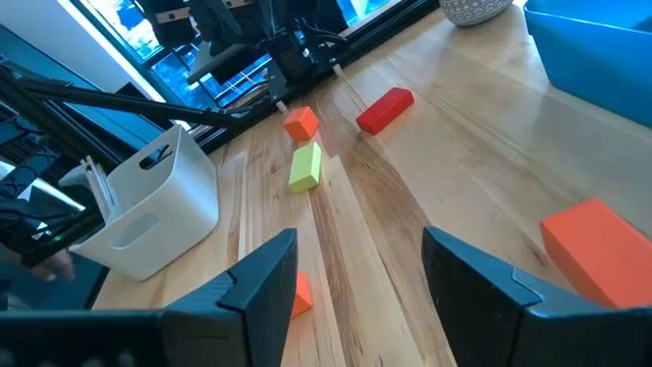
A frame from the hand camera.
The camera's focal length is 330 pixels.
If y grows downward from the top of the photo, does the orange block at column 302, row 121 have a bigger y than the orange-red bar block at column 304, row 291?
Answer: no
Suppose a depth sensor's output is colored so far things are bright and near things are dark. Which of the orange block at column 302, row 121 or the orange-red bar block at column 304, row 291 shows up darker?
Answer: the orange-red bar block
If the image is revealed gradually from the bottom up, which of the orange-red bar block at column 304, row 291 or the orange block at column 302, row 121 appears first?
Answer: the orange-red bar block
